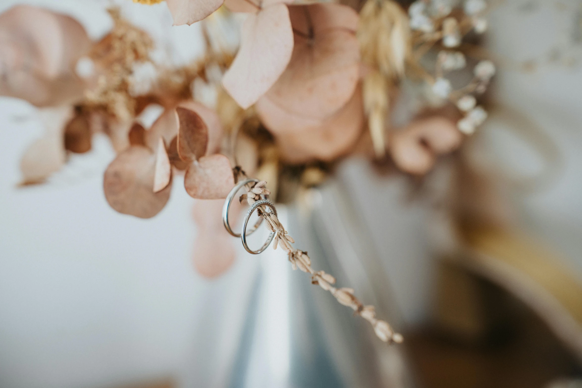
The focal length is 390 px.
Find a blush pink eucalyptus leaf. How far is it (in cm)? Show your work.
Location: (261, 55)
Edges: (239, 103), (282, 3)
Span in pixels = √((282 − 239)² + (103 − 3)²) = 109 px
Actual span ≈ 4.1 cm
Distance = focal length × actual span / span in pixels = 390 × 4.1 / 109 = 14.7 cm
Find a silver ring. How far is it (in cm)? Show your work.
Location: (228, 207)
Edges: (234, 235), (242, 180)
Span in pixels = √((242 − 234)² + (235 − 180)²) = 56 px
Actual span ≈ 2.0 cm
Distance = focal length × actual span / span in pixels = 390 × 2.0 / 56 = 13.9 cm
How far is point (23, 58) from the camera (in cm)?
18.5
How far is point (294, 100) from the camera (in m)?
0.17
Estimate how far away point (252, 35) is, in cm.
15.0
